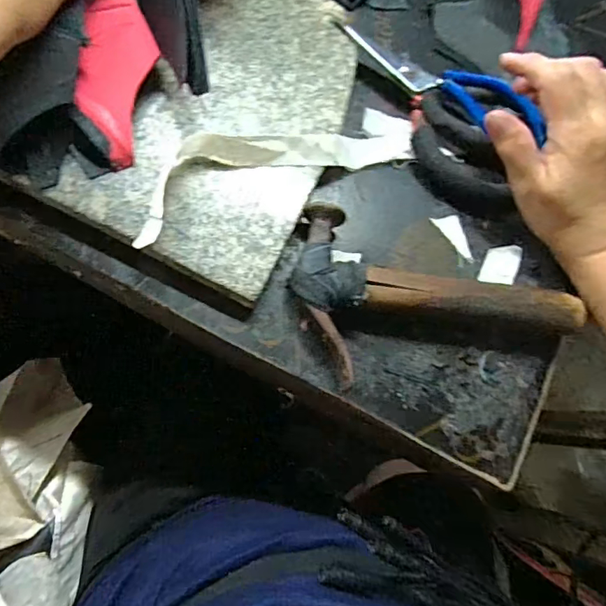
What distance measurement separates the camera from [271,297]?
1.106ft

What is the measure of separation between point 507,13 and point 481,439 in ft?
1.125

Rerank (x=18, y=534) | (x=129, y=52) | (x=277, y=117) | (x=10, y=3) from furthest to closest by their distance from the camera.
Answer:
(x=18, y=534) → (x=277, y=117) → (x=129, y=52) → (x=10, y=3)

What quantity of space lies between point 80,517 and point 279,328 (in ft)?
1.080

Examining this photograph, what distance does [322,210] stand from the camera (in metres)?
0.339

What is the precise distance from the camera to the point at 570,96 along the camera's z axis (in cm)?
33.0

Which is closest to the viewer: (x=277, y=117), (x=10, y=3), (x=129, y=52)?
(x=10, y=3)

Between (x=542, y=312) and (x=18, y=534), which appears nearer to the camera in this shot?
(x=542, y=312)

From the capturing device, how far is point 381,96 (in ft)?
1.309

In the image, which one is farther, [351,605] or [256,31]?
[256,31]

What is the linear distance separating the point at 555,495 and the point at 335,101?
1033mm

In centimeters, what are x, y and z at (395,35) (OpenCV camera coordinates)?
(7.3, -22.9, 42.1)

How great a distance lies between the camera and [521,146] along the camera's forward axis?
33.6 centimetres

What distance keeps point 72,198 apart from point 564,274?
0.343m

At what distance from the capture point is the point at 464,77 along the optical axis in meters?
0.395

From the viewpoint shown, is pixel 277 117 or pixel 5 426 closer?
pixel 277 117

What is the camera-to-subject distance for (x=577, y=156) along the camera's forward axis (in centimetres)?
33.2

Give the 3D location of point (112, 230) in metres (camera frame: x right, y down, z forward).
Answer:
(-0.131, -0.050, 0.309)

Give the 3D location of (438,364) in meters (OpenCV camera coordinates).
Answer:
(0.084, 0.039, 0.347)

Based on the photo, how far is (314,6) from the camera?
388 mm

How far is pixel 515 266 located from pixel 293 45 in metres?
0.232

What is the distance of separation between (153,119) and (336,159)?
0.136m

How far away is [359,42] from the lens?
1.251 feet
